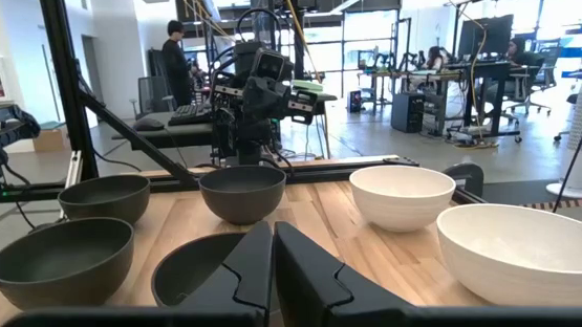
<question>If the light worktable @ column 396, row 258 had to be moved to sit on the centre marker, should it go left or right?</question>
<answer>left</answer>
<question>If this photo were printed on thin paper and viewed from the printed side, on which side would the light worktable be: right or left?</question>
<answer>right</answer>
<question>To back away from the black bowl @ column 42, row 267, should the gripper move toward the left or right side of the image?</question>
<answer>right</answer>
